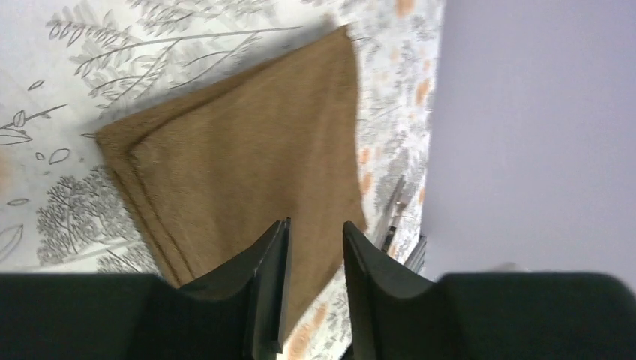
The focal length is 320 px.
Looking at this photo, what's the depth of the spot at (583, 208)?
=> 63.8 centimetres
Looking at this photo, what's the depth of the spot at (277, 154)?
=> 23.5 centimetres
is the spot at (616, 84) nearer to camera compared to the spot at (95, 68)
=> no
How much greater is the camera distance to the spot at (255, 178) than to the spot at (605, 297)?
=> 18.9 centimetres
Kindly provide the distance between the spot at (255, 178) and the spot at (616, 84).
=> 67.6 centimetres
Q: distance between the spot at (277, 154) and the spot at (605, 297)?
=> 21.3 centimetres
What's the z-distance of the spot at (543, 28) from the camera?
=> 58.5 centimetres
